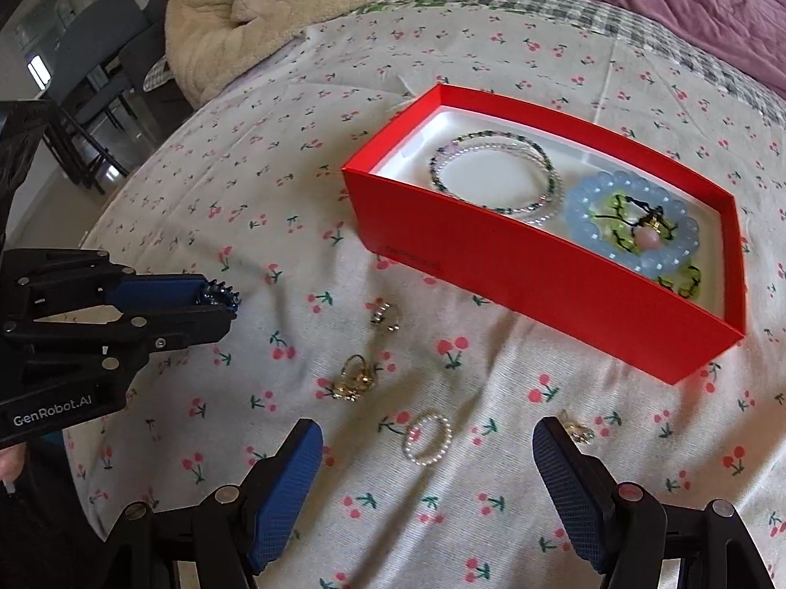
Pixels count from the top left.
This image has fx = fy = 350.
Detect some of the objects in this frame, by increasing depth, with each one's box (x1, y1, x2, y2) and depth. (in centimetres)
- red box: [342, 85, 746, 384], 13.1 cm
- pearl bracelet: [429, 130, 564, 226], 14.5 cm
- gold ring: [332, 354, 377, 402], 15.7 cm

